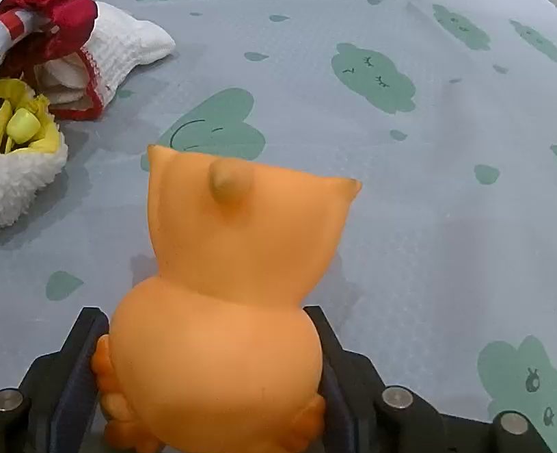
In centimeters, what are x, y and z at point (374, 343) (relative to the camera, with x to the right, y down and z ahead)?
(3.1, 3.6, 12.7)

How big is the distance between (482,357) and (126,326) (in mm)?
112

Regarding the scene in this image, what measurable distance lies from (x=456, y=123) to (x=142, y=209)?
0.160 meters

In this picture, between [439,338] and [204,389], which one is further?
[439,338]

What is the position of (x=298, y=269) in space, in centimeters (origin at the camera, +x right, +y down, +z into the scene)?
(0.4, 0.9, 8.8)

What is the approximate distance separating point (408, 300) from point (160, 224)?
0.288 feet

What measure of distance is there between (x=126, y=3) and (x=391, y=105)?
0.694ft

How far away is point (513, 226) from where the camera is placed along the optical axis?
0.526 ft

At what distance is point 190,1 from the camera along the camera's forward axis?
0.270 metres

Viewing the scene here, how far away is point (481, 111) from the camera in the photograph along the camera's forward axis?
21.1cm

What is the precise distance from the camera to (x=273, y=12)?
26.4 centimetres

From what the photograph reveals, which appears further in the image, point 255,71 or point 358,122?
point 255,71

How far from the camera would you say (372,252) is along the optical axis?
0.484 ft

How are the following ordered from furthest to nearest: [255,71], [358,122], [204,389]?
[255,71]
[358,122]
[204,389]

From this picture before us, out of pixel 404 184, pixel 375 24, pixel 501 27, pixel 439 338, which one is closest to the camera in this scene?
pixel 439 338

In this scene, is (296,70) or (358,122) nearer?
(358,122)

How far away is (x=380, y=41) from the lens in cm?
24.9

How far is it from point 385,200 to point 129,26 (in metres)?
0.161

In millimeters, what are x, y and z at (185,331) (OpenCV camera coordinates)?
(-18, 21, 81)

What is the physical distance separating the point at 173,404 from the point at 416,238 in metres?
0.109

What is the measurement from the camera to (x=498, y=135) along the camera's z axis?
0.199 meters

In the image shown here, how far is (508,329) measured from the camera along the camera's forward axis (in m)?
0.132

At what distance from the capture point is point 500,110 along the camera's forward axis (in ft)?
0.705
